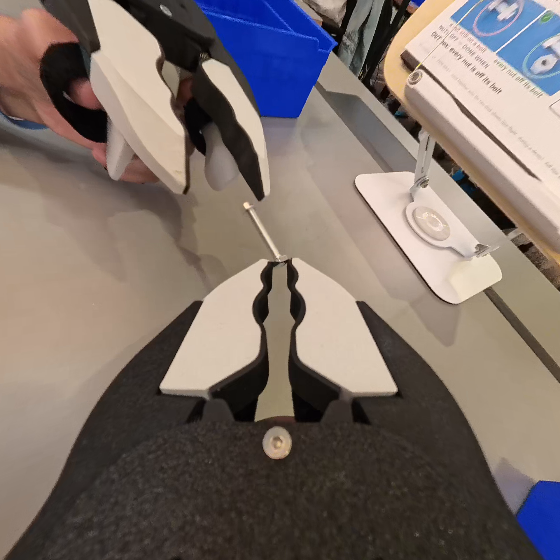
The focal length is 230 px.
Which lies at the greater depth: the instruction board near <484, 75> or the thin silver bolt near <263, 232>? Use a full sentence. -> Of the instruction board near <484, 75> and the thin silver bolt near <263, 232>, the camera is farther from the instruction board.
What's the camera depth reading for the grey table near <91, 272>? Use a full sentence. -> The estimated depth of the grey table near <91, 272> from the camera is 18.0 cm.
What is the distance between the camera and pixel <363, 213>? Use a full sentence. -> From the viewpoint of this photo, pixel <363, 213> is 32.5 cm away.
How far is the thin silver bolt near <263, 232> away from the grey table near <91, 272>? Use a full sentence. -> The thin silver bolt near <263, 232> and the grey table near <91, 272> are 14.2 cm apart.
